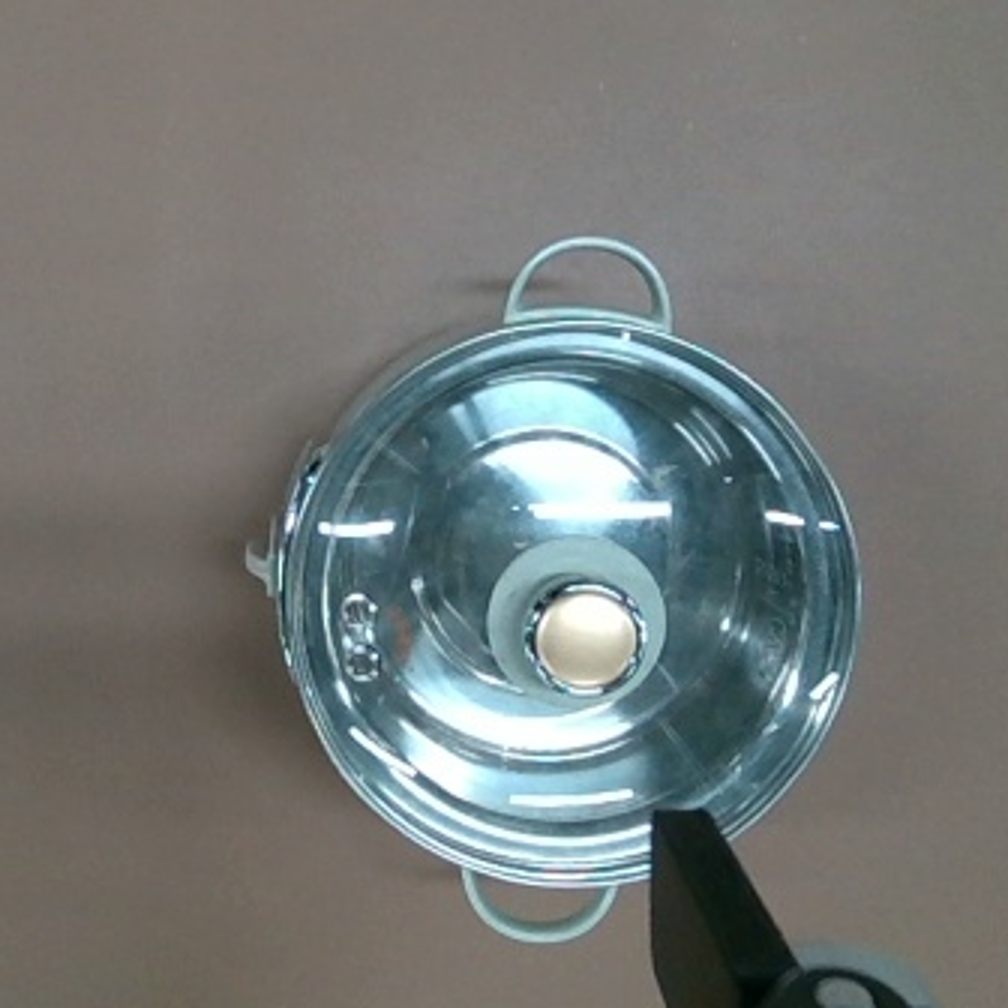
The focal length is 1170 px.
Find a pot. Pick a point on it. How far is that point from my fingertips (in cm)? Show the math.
Where the fingertips would meet: at (308, 832), depth ≈ 16.4 cm
Pot: at (553, 568), depth ≈ 45.3 cm
Ahead = object depth - fingertip depth = 45.3 - 16.4 = 28.9 cm
Right of the fingertips ≈ 7.6 cm
Down from the fingertips ≈ 0.2 cm
Straight-line distance = √(ahead² + right² + down²) = √(28.9² + 7.6² + 0.2²) = 29.9 cm
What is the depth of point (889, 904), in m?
0.625
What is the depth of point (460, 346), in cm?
48.9
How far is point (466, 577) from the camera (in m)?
0.585
